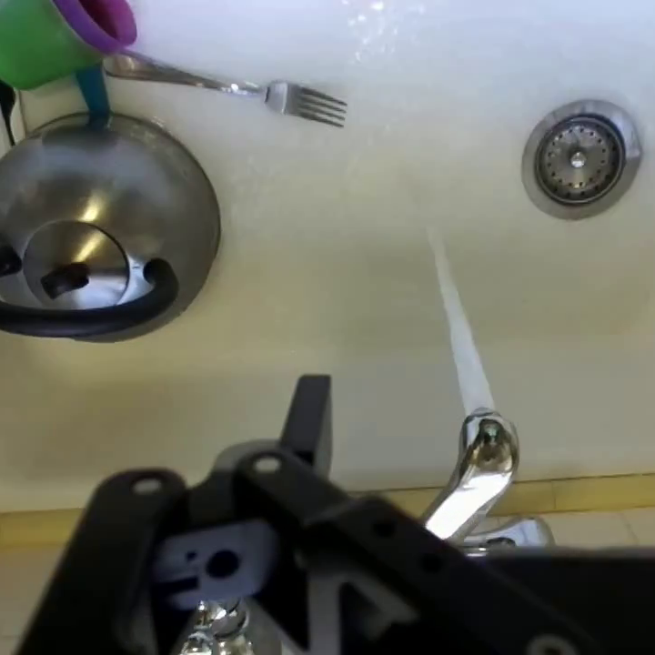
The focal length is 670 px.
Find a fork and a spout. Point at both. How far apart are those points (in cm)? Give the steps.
Fork: pixel (289, 98), depth: about 58.4 cm
Spout: pixel (488, 456), depth: about 32.4 cm
Gap across the image: about 29.5 cm
Depth gap = 58.4 - 32.4 = 26.0 cm
Straight-line distance = sqrt(gap across the image^2 + depth gap^2) = sqrt(29.5^2 + 26.0^2) = 39.3 cm
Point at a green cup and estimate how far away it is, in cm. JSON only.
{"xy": [43, 37], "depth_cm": 50.2}
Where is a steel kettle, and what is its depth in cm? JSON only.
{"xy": [91, 237], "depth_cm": 50.5}
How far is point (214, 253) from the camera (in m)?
0.635
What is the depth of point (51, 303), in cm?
50.5
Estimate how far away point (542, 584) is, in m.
0.089
